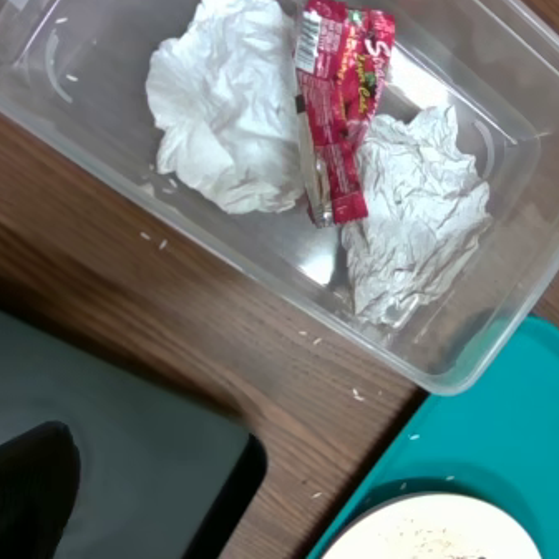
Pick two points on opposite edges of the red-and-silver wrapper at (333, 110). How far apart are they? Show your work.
Real size ≈ 13.3 cm
Edge pixels: (316, 222), (349, 7)
Apparent size = √((349 − 316)² + (222 − 7)²) = 218 px
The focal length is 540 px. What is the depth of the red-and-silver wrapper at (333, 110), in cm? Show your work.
Depth = focal length × real size ÷ apparent size = 540 × 13.3 ÷ 218 = 32.9 cm
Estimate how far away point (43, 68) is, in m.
0.318
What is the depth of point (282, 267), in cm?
35.7
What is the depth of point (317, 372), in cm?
37.3
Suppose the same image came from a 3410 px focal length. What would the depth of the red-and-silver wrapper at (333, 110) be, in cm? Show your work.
Depth = focal length × real size ÷ apparent size = 3410 × 13.3 ÷ 218 = 208.0 cm
